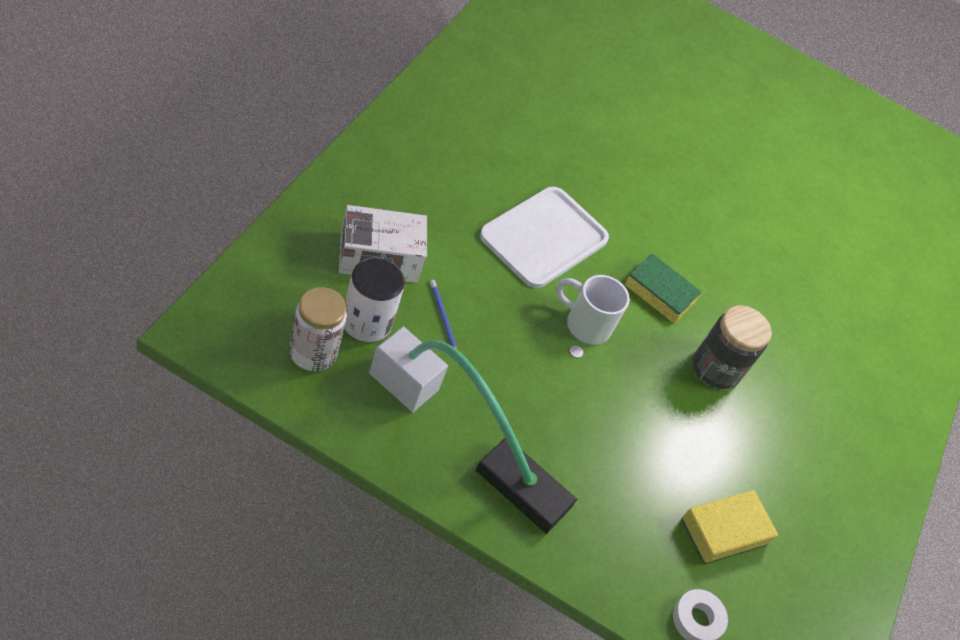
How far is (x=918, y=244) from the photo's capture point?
2.010 meters

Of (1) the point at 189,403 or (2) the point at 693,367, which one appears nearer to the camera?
(2) the point at 693,367

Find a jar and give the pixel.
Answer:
[731, 347]

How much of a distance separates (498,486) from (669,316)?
0.437 meters

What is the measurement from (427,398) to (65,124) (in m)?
1.465

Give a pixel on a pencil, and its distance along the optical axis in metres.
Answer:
(443, 313), 1.659 metres

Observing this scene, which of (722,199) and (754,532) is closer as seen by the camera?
(754,532)

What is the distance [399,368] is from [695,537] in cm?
46.5

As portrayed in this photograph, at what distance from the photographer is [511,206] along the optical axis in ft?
5.995

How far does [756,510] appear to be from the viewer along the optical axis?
1.554 meters

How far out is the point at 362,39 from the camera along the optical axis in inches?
118.00

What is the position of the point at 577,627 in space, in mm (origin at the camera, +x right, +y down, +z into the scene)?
(189, 595, 2166)

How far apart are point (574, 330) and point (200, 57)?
5.113 feet

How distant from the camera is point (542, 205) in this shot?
6.040 ft

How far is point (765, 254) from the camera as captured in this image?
1902mm

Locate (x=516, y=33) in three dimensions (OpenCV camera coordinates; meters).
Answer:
(0.068, -0.534, 2.086)

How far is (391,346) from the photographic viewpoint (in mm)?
1526

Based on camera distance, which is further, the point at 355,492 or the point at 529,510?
the point at 355,492

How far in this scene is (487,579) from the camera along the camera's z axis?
218.0 cm
